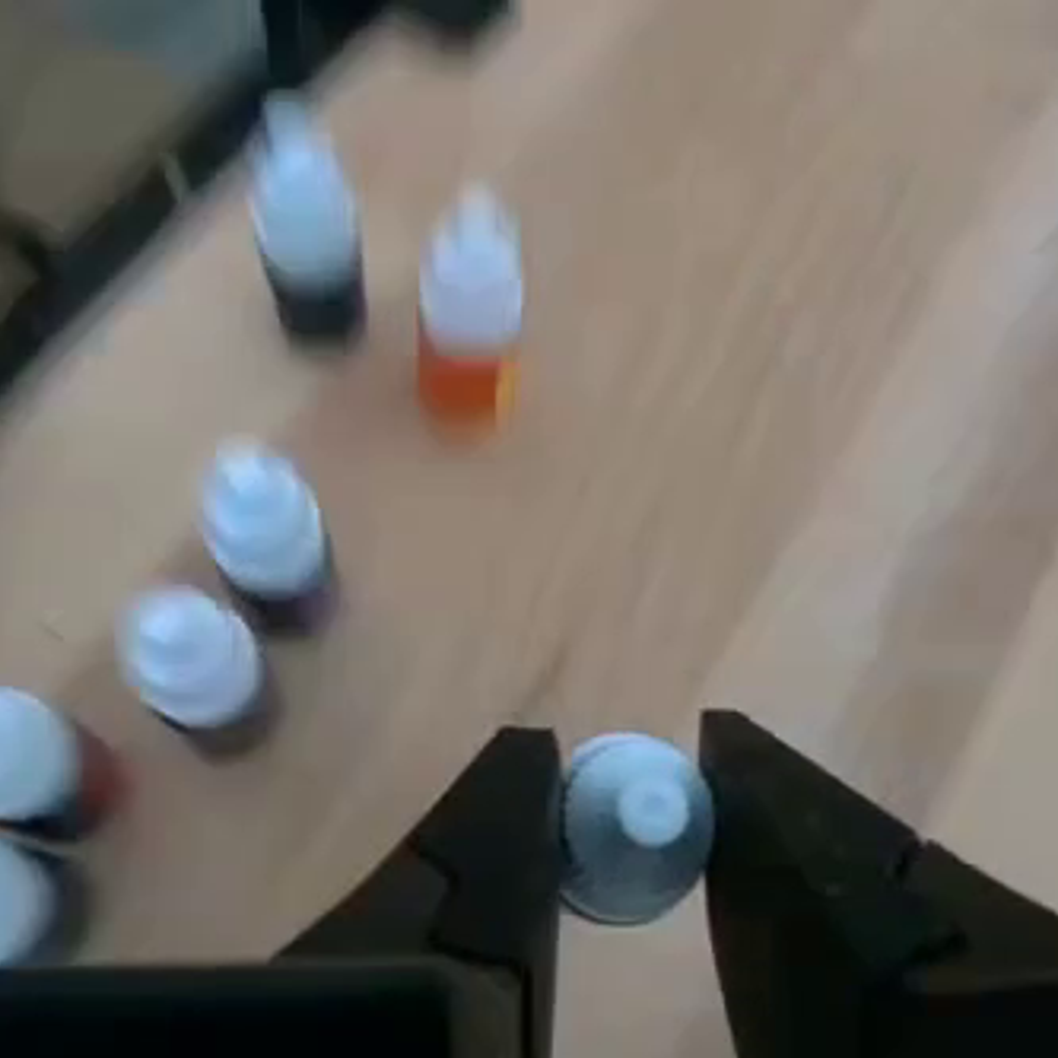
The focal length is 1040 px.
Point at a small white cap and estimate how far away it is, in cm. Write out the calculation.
Pixel: (262, 519)
Opposite edges: (263, 446), (263, 592)
Apparent span = 592 − 446 = 146 px
Real span ≈ 2.1 cm
Depth = focal length × real span / apparent span = 1040 × 2.1 / 146 = 15.0 cm
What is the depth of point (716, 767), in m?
0.091
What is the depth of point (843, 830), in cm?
7.5
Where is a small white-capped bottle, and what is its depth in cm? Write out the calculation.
Pixel: (306, 204)
Opposite edges: (256, 224), (357, 214)
Apparent span = √((357 − 256)² + (224 − 214)²) = 101 px
Real span ≈ 1.7 cm
Depth = focal length × real span / apparent span = 1040 × 1.7 / 101 = 17.5 cm
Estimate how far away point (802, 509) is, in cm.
19.9
